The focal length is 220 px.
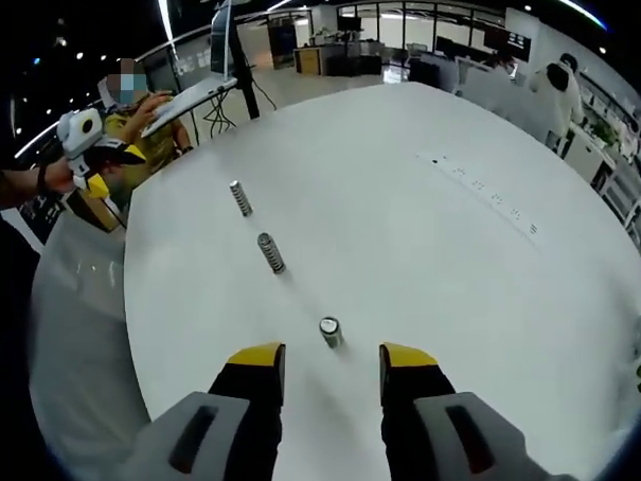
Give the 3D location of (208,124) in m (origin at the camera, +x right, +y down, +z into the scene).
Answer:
(-1.566, -1.622, 2.541)

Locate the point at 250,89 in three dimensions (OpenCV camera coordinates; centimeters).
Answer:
(-23.2, -49.5, 58.9)

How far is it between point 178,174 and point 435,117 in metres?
0.70

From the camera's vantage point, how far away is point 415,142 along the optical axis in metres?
0.41

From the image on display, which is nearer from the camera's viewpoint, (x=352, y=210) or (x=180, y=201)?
(x=352, y=210)

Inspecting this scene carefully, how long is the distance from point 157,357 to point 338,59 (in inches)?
205.61

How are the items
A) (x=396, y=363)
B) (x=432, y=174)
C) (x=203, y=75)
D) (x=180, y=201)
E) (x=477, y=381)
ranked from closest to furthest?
(x=396, y=363), (x=477, y=381), (x=432, y=174), (x=180, y=201), (x=203, y=75)

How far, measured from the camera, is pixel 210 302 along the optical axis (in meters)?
0.24

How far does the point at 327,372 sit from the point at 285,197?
248mm

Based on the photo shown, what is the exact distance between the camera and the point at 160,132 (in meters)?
0.80

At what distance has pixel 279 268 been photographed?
0.818 feet

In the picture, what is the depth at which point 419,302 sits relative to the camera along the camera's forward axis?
21.4 cm

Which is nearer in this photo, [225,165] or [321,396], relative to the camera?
[321,396]

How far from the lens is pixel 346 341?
0.20 m

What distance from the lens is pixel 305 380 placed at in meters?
0.18

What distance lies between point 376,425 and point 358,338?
0.09m

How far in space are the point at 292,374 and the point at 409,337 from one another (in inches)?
4.67

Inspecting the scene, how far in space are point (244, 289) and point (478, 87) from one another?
1155 millimetres

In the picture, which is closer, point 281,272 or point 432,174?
point 281,272

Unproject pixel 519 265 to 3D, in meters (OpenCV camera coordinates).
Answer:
(0.274, 0.031, 0.217)

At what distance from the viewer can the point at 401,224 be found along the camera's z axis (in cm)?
28.0

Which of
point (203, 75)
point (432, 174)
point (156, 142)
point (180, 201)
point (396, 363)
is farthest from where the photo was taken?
point (203, 75)

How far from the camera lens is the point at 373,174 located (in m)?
0.35
